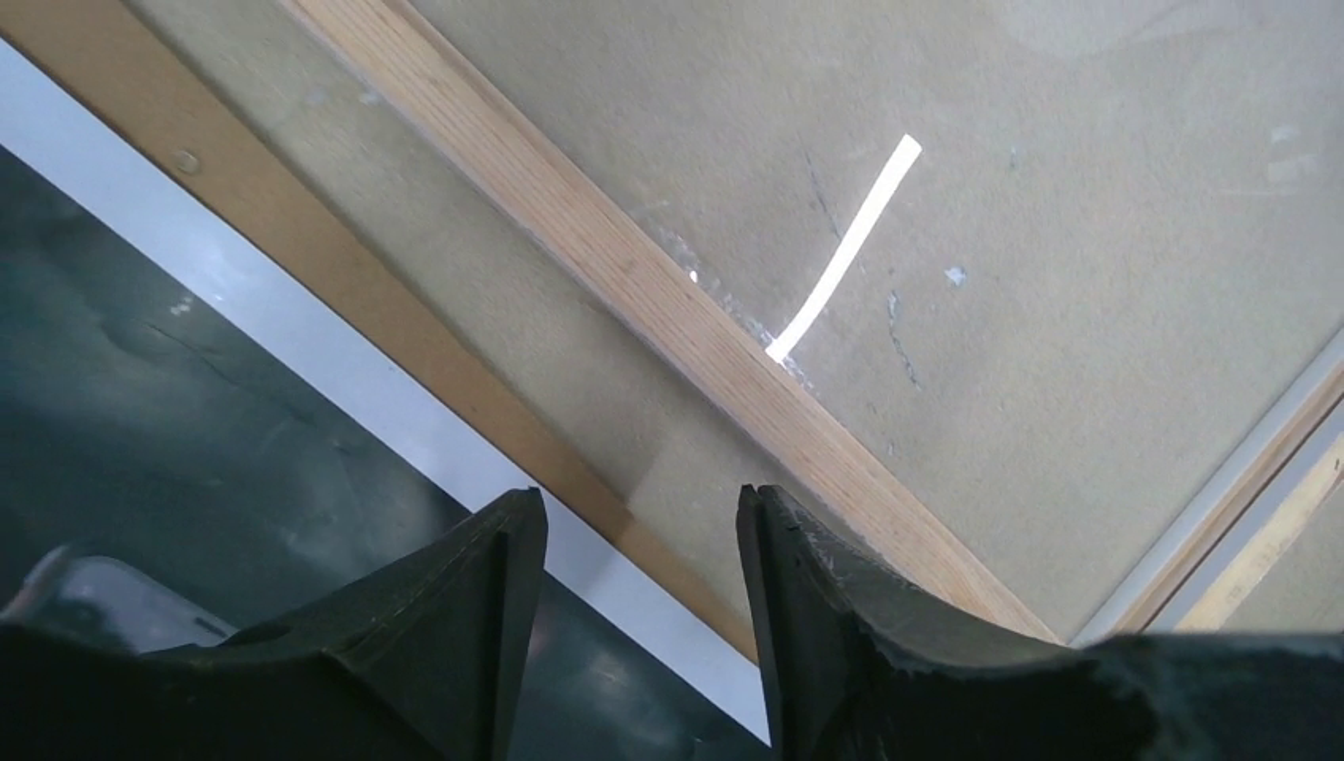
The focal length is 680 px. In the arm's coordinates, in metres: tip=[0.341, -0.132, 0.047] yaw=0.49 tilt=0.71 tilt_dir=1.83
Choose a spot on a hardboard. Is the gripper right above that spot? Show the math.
Hardboard: pixel (1122, 189)
Where the gripper would land: (627, 463)
Offset right in the picture ≈ 0.150 m
Offset up in the picture ≈ 0.077 m
Picture right, in the arm's axes = (cos(yaw), sin(yaw)) = (cos(0.49), sin(0.49)) = (0.882, 0.471)
Picture up, in the arm's axes = (-sin(yaw), cos(yaw)) = (-0.471, 0.882)
Move = offset right * picture right + offset up * picture up = 0.150 * (0.882, 0.471) + 0.077 * (-0.471, 0.882) = (0.096, 0.139) m
New position = tip + move = (0.341, -0.132) + (0.096, 0.139) = (0.437, 0.007) m
Length of the move = sqrt(0.096^2 + 0.139^2) = 0.169 m
Lined up (within 0.02 m)? 0.169 >= 0.02, so no
